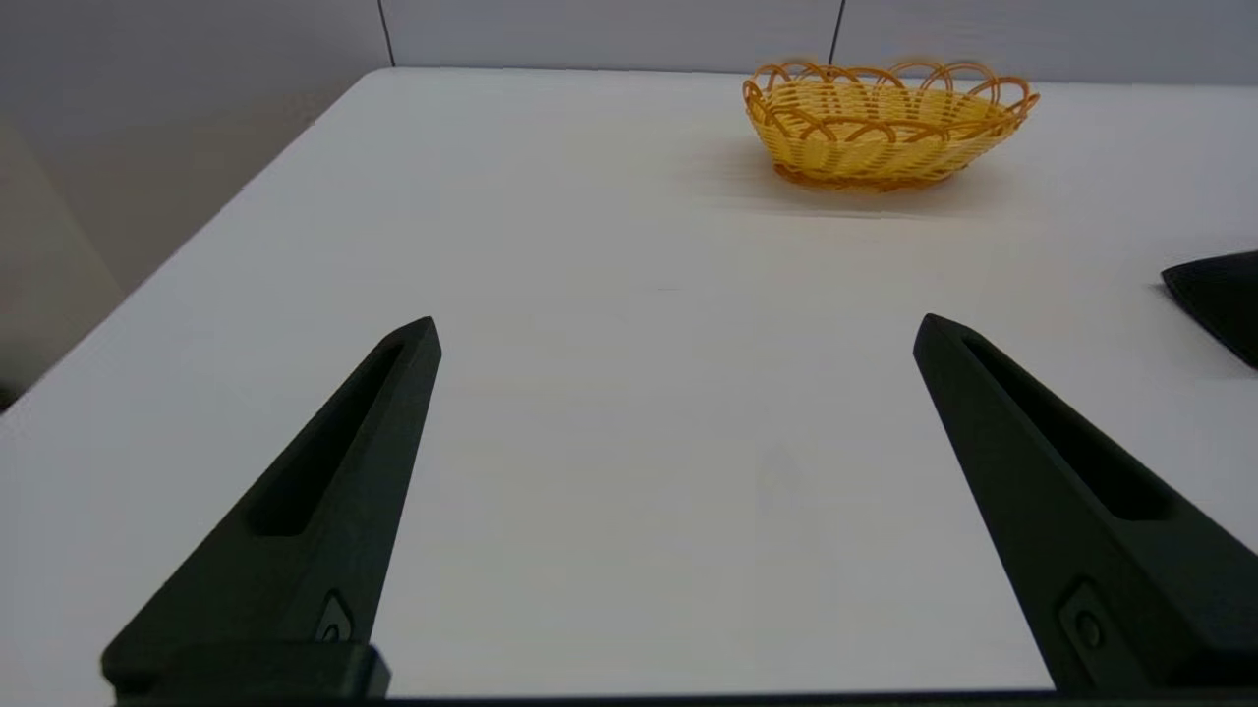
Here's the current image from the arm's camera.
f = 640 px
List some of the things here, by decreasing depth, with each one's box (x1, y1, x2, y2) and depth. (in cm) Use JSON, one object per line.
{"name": "yellow wicker basket", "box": [743, 62, 1039, 191], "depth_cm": 41.7}
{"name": "black object", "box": [104, 315, 1258, 707], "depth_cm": 7.0}

